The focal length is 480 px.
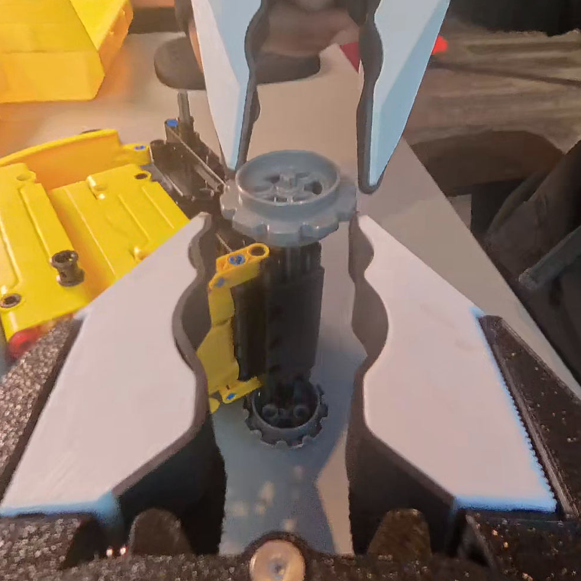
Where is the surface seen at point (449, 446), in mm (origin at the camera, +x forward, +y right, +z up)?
(71, 23, -23)

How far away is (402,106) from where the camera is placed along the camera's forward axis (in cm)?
14.3

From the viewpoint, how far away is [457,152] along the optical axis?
522mm

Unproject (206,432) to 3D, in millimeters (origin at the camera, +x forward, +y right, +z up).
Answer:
(75, -13, -22)

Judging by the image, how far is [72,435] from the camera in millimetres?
72

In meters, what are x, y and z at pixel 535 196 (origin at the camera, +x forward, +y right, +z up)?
(0.312, 0.162, 0.062)

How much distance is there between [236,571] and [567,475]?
0.05 m

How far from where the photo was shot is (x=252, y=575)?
0.05 m

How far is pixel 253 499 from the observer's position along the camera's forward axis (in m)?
0.20

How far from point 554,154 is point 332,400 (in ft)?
1.48

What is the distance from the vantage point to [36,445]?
0.232ft

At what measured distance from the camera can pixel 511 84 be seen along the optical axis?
2.20 meters

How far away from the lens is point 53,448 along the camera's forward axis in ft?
0.23

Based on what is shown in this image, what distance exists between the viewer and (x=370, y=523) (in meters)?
0.20
